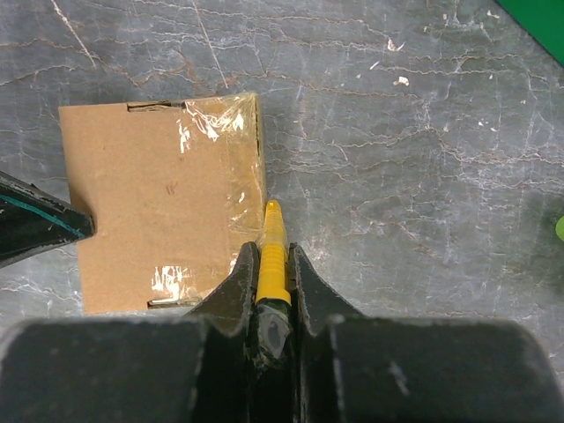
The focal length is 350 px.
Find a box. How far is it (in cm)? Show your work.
Position in the image: (167, 174)
Endpoints: (159, 101), (175, 304)
Size in pixels = √((175 − 159)² + (304 − 101)²) = 204 px
Real size ≈ 10.7 cm
Depth = focal length × real size ÷ size in pixels = 350 × 10.7 ÷ 204 = 18.4 cm
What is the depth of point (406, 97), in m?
0.241
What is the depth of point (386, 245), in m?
0.252
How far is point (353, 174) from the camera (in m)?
0.245
